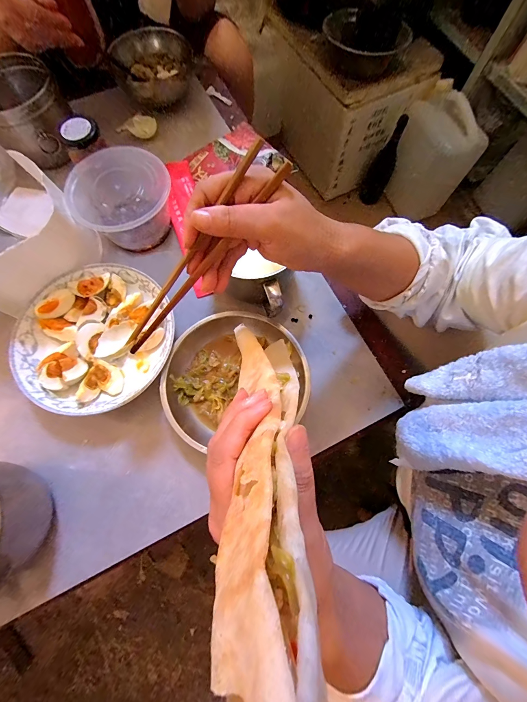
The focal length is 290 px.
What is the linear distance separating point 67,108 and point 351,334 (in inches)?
23.81

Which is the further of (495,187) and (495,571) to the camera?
(495,187)

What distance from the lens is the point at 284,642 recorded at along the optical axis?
0.081 m

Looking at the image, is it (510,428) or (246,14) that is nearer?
(510,428)

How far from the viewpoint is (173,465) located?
14.68 inches

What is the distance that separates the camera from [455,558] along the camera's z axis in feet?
0.840

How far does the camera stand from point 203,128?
55.9cm

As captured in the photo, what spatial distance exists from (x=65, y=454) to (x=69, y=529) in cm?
9.1

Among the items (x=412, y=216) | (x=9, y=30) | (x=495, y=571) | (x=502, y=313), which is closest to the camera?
(x=495, y=571)

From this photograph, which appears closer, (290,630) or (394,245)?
(290,630)

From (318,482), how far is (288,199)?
2.582 feet

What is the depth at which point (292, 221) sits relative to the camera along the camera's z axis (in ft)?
0.700

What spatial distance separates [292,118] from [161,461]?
3.732ft

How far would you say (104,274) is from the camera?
0.416m

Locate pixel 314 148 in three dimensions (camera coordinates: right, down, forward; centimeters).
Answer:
(17.5, -69.7, 98.9)

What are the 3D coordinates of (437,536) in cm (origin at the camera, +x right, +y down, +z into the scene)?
(16.9, 18.0, 27.9)

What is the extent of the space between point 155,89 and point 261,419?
653mm

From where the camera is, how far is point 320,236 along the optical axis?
231 millimetres

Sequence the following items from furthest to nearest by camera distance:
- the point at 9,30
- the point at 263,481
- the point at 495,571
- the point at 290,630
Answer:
the point at 9,30 > the point at 495,571 > the point at 263,481 > the point at 290,630

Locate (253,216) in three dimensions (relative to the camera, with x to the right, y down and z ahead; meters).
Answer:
(-0.007, -0.098, 0.210)

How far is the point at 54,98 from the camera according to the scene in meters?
0.468

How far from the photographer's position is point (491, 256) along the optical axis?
0.285 metres

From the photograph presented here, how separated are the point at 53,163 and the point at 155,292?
338 mm
